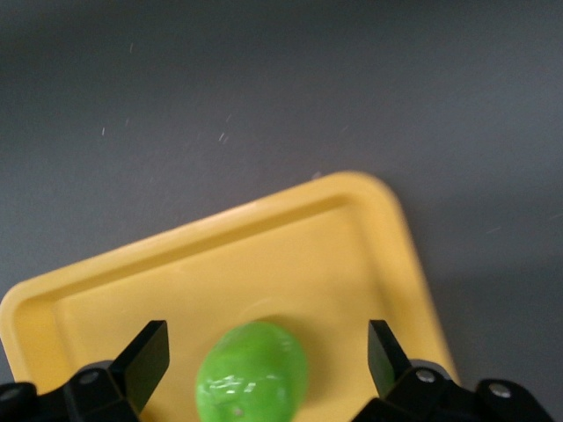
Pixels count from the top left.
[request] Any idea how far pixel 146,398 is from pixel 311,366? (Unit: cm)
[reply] 16.3 cm
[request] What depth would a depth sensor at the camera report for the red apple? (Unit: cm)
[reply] not in view
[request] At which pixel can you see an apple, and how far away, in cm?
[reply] 252,368, 19.5 cm
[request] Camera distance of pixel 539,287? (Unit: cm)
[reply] 24.4 cm
